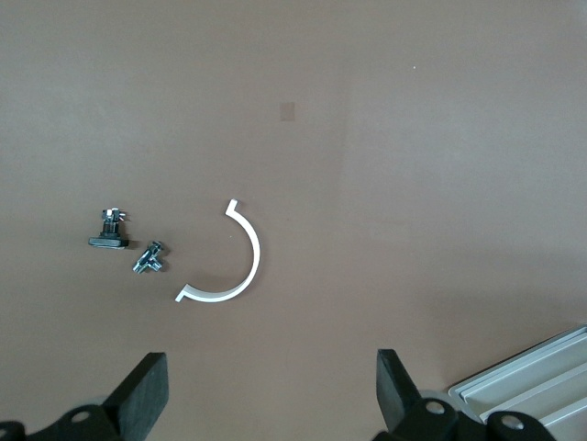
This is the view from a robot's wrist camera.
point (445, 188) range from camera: 590 millimetres
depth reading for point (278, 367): 626 millimetres
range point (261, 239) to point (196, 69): 288 millimetres
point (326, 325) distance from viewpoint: 617 millimetres
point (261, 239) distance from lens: 594 millimetres
